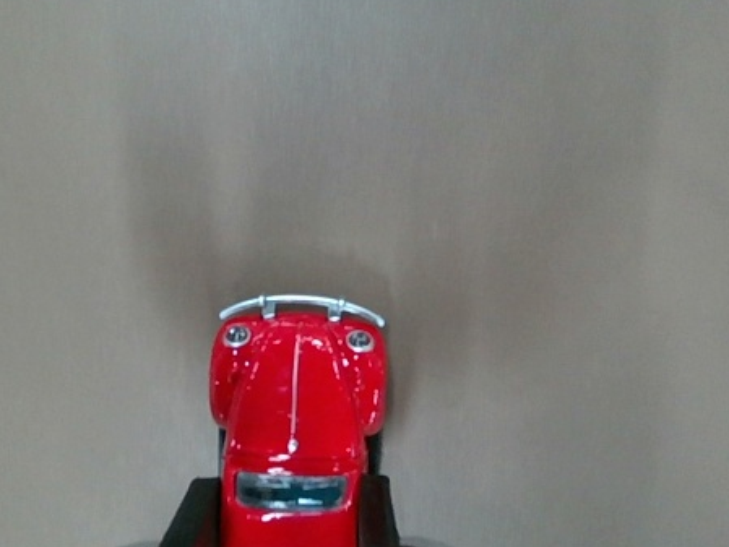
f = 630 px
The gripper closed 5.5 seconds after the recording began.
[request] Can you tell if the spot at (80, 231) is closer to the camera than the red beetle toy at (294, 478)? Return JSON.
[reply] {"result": false}
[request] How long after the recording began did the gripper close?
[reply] 5.5 seconds
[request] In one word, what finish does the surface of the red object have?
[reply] Glossy
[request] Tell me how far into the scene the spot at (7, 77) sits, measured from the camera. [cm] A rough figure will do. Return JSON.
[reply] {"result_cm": 16}
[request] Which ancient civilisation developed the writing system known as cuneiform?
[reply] Cuneiform was developed by the Sumerians of Mesopotamia.
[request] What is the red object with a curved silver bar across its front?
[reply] A toy car
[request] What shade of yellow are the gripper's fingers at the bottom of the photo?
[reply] They are black, not yellow.
